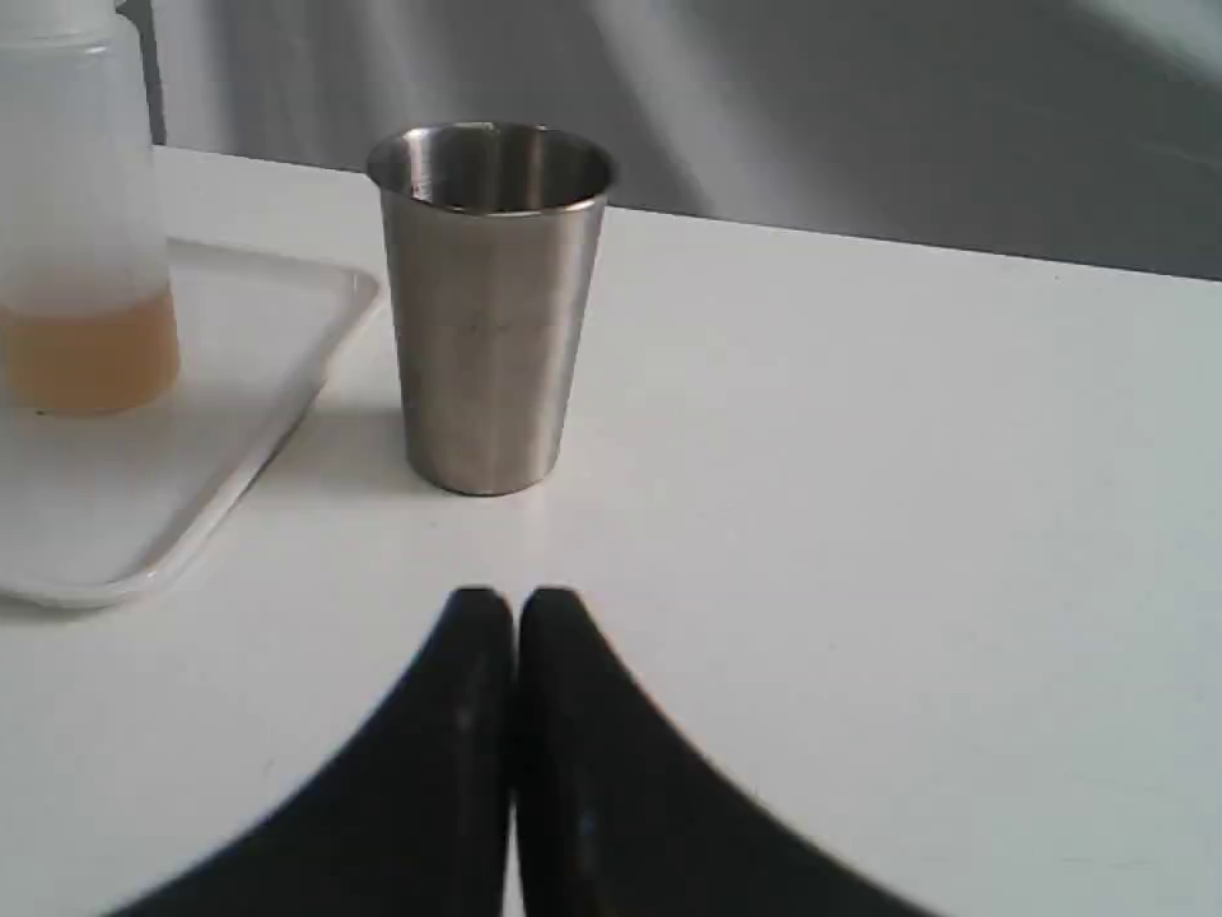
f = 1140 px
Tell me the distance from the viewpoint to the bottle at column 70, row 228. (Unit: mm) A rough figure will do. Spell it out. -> four hundred thirty-five millimetres
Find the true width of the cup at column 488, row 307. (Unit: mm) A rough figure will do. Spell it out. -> seventy-four millimetres
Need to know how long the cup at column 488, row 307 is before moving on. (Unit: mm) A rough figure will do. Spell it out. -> one hundred forty-nine millimetres
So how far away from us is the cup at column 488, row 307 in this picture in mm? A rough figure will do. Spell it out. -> four hundred eleven millimetres
